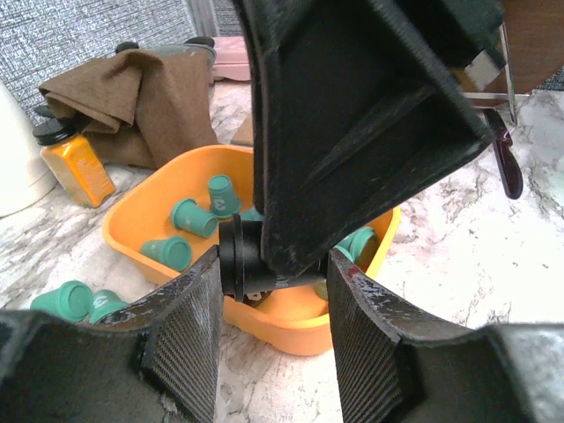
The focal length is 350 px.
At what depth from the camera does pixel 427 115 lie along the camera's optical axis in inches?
3.83

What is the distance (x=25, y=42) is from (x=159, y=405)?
694 mm

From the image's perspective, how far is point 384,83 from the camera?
0.303 ft

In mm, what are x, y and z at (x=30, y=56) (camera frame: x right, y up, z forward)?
(-412, 256, 560)

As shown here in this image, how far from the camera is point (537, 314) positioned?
0.261 m

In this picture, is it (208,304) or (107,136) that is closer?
(208,304)

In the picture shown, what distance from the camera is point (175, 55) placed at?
49.2 centimetres

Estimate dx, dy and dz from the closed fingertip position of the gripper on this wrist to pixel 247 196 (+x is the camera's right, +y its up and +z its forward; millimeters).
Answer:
(-34, 37, 250)

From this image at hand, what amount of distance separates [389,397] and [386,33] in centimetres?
7.7

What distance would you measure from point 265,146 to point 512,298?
0.889 feet

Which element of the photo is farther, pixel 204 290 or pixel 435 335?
pixel 204 290

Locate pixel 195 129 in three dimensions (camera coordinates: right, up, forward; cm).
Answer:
(-10.0, 9.6, 39.8)

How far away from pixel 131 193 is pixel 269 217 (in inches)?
10.42

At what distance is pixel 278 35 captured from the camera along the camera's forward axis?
3.14 inches

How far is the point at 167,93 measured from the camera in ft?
1.281

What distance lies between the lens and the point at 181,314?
0.270 ft

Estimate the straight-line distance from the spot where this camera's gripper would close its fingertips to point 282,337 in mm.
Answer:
103

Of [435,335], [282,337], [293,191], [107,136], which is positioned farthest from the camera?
[107,136]

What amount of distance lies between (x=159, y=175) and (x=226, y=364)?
20.0cm

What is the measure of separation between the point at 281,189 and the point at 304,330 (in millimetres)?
130

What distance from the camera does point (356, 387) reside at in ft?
0.275

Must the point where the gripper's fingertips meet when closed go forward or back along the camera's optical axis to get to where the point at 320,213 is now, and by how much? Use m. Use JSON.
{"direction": "back", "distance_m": 0.036}

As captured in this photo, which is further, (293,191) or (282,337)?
(282,337)

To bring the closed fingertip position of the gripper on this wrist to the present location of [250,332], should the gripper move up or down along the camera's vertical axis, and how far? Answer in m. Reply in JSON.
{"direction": "down", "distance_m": 0.074}

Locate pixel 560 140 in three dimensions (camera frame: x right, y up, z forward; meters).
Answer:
(0.339, 0.088, 0.415)

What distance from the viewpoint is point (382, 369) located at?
62 millimetres

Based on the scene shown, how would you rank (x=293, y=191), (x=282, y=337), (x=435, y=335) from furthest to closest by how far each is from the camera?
(x=282, y=337) > (x=293, y=191) > (x=435, y=335)
